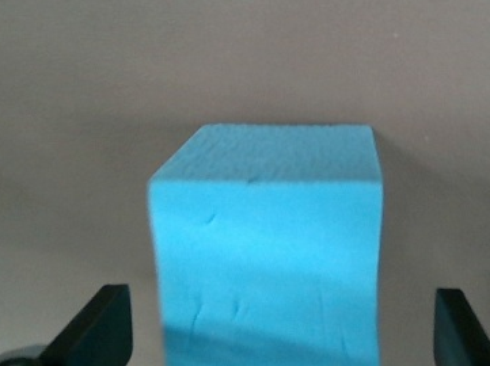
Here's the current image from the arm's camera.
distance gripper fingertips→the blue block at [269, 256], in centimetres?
4.0
